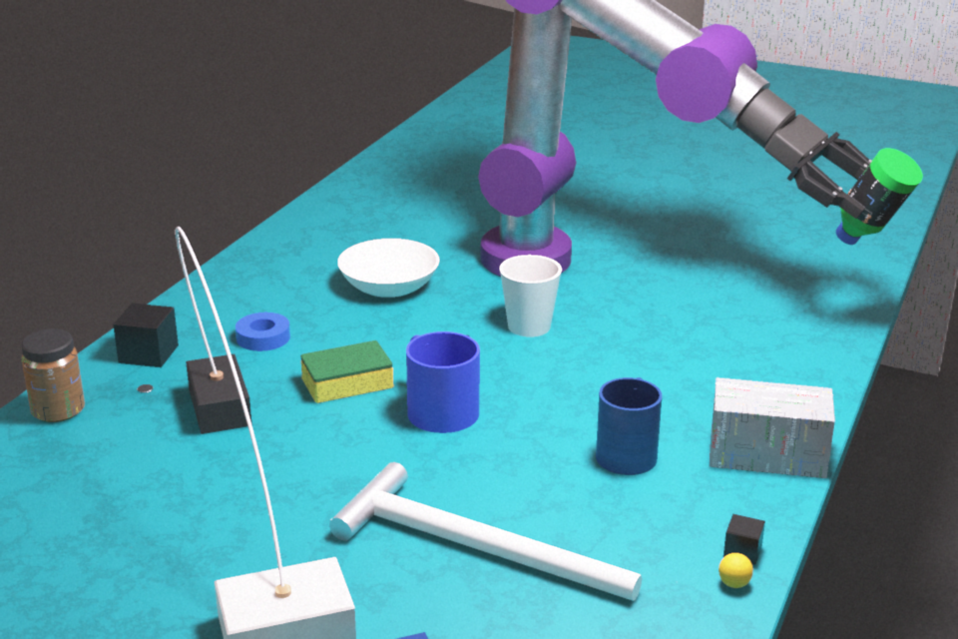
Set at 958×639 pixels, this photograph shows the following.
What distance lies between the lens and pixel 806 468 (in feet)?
4.861

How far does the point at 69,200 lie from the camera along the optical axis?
3804mm

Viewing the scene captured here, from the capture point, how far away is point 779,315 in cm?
181.0

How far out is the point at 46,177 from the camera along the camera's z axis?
12.948 feet

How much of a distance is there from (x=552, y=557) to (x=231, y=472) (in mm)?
380

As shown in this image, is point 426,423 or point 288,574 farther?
point 426,423

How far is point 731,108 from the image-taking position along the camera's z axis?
1.689 m

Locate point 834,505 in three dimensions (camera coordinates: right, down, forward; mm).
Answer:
(661, 346, 2572)

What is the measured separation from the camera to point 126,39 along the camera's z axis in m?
5.102

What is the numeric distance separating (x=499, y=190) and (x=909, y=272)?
0.585 meters

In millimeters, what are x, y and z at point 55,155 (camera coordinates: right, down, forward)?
(-1253, -485, 4094)

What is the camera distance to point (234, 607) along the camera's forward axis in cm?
123.2

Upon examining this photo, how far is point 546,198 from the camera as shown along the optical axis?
72.62 inches

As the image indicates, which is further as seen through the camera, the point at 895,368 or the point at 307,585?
the point at 895,368

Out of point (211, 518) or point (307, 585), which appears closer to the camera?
point (307, 585)

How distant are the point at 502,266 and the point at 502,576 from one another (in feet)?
1.693

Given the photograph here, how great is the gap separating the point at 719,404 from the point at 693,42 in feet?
1.560
